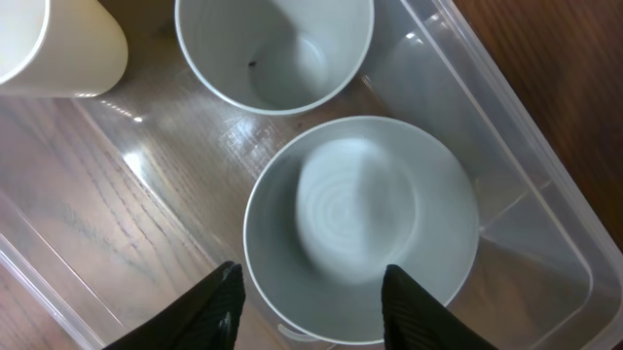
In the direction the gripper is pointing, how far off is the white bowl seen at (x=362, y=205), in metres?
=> about 0.116 m
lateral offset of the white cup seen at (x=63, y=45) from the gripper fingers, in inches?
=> 4.1 in to the left
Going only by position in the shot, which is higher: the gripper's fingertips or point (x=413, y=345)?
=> the gripper's fingertips
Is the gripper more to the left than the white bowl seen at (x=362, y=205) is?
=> yes
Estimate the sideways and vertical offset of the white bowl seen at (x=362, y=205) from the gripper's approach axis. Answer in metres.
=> 0.036 m to the right and 0.039 m down
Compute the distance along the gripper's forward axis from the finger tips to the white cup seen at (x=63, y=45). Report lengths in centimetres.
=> about 6.9 cm
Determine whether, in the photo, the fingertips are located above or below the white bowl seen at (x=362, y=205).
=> below
